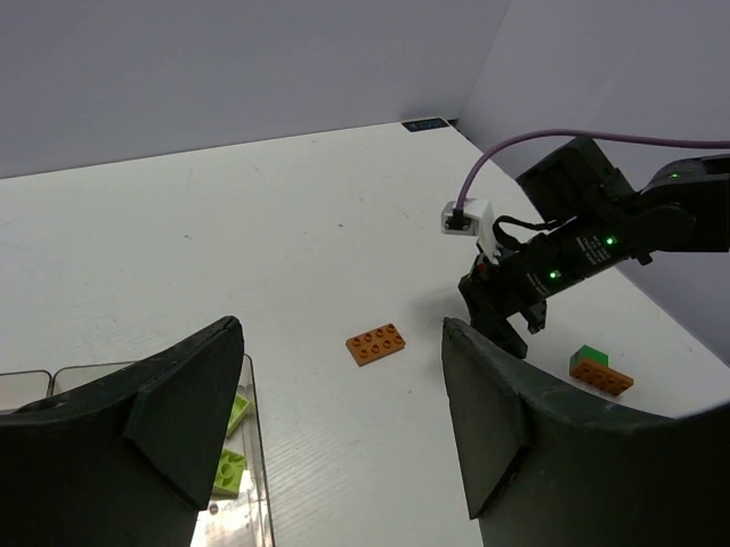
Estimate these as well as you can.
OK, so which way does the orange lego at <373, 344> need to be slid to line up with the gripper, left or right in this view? left
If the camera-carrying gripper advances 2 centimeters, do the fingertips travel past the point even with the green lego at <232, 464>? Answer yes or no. no
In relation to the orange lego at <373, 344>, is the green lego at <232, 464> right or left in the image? left
